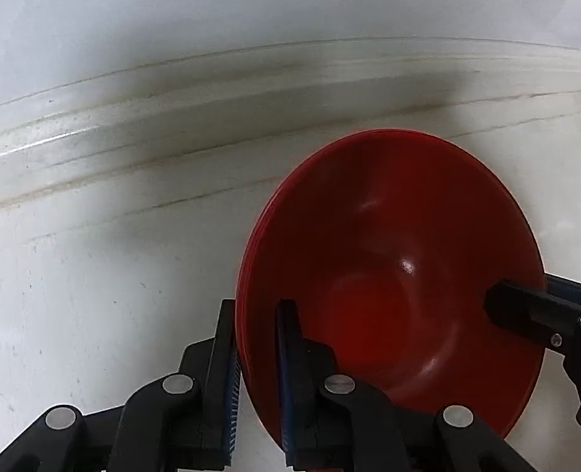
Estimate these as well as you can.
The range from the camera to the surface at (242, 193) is 8.3 in.
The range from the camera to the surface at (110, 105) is 6.4 in.
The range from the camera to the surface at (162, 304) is 7.1 in.
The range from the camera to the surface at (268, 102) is 7.8 in.
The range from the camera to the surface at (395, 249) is 6.2 in.
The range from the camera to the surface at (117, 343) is 6.6 in.
